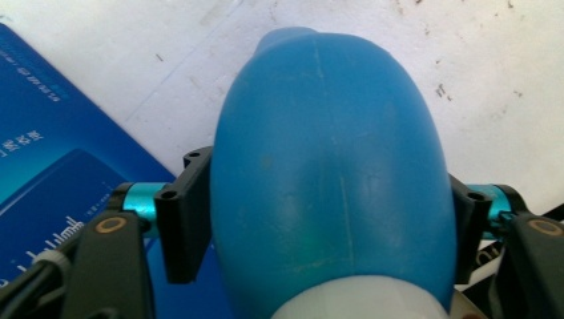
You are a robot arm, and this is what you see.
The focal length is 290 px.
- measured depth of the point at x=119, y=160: 19 centimetres
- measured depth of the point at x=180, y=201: 8 centimetres
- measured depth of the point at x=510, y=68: 20 centimetres
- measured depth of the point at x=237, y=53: 20 centimetres
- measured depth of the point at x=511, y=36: 19 centimetres
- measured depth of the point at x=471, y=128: 22 centimetres
